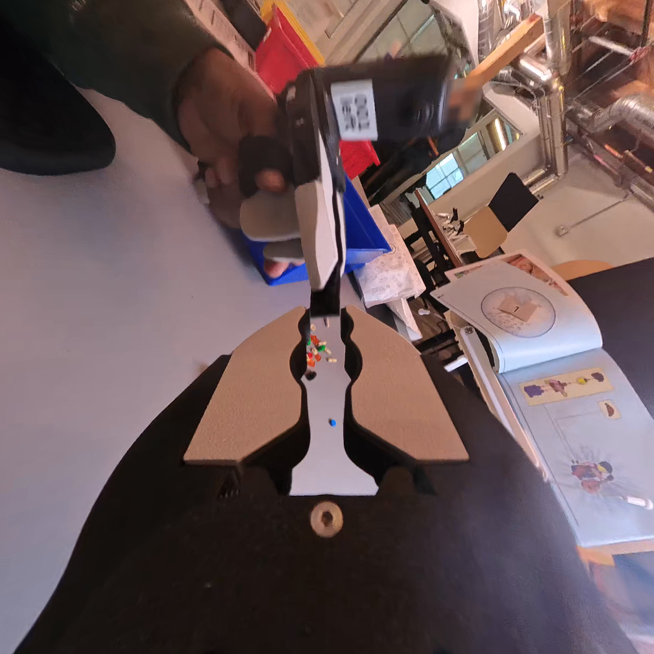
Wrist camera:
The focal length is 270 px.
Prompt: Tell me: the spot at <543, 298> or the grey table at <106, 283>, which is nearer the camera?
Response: the grey table at <106, 283>

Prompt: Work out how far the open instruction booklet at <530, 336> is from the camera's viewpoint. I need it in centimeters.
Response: 33.8 centimeters

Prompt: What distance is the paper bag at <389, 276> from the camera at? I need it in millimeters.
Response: 571 millimeters

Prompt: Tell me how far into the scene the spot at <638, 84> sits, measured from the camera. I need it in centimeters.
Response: 302.6 centimeters

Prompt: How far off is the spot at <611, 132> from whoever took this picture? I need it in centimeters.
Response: 337.5 centimeters

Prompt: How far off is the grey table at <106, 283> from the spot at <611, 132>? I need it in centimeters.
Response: 539.1 centimeters

